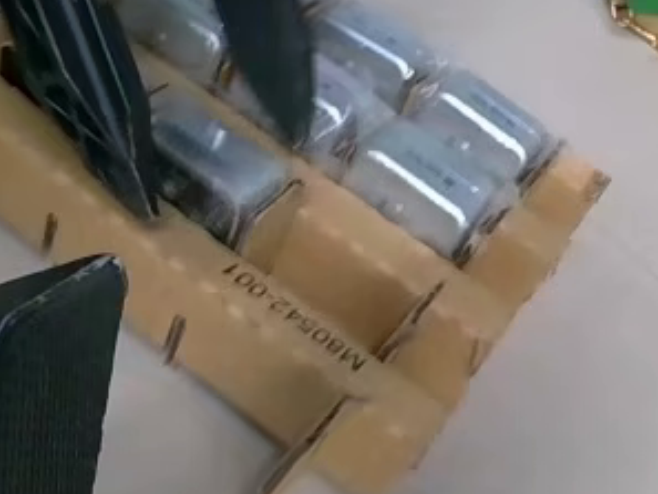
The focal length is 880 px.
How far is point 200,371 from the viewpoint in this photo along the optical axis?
241 mm

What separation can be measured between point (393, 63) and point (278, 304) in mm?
111

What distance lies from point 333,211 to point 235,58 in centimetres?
5.3

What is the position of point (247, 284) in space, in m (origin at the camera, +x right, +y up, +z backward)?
(-0.021, -0.009, -0.226)

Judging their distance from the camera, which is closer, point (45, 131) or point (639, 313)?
point (45, 131)

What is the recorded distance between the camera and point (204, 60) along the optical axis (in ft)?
0.883

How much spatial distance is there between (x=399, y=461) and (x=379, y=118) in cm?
10.9

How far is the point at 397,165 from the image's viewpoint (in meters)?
0.262

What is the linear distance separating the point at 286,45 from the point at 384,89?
0.052 metres

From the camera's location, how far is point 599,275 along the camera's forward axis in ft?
1.086

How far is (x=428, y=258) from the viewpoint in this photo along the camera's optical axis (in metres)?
0.254

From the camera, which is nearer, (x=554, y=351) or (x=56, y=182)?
(x=56, y=182)

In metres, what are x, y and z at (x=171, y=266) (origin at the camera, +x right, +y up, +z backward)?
(-0.040, -0.005, -0.227)

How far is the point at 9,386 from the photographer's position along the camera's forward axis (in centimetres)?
7.2

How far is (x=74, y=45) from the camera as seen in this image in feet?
0.689

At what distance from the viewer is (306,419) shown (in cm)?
23.1

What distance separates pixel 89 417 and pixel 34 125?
0.531 ft

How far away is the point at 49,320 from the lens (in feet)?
0.266

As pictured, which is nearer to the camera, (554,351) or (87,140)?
(87,140)

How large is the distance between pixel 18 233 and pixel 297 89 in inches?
3.56

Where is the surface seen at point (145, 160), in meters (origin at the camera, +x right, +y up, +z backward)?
(-0.046, 0.022, -0.222)
